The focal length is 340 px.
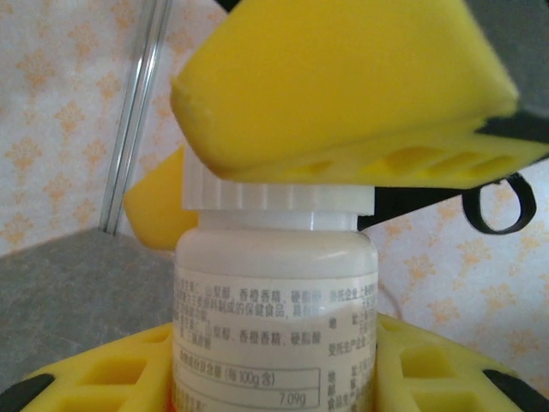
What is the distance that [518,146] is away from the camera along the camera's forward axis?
0.051 metres

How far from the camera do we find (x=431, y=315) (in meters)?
0.628

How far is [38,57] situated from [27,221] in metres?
0.258

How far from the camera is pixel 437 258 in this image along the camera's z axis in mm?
608

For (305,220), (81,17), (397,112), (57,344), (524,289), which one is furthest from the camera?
(524,289)

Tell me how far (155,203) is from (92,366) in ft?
0.134

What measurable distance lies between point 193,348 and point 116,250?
2.128 feet

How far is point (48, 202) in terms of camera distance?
0.575m

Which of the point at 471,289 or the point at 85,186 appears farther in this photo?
the point at 85,186

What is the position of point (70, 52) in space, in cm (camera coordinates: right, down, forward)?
(-30.5, -23.6, 51.1)

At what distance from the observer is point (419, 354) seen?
0.071 meters

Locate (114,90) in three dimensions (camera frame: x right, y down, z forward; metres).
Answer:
(-0.291, -0.217, 0.626)

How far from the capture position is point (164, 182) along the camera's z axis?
91 millimetres

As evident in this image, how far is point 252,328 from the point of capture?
56 millimetres

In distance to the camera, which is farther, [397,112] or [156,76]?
[156,76]

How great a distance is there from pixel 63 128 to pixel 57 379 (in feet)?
1.954

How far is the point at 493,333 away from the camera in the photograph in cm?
60.9

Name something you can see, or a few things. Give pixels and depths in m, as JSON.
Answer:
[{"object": "bottle", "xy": [274, 300], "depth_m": 0.056}]
